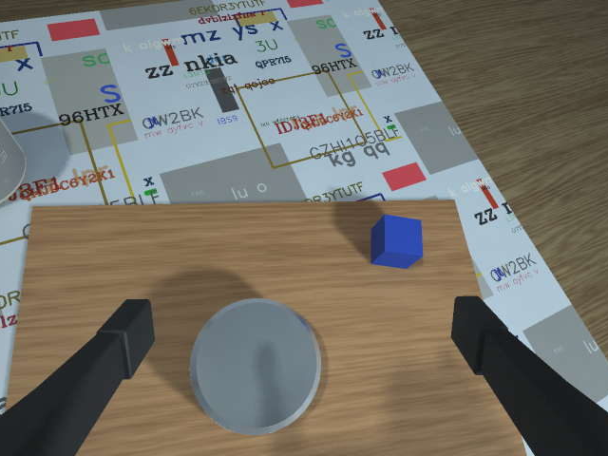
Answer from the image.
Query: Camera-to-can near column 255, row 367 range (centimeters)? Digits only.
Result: 27.1
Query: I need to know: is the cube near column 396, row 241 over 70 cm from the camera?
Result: no
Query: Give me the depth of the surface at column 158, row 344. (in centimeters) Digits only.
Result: 29.8
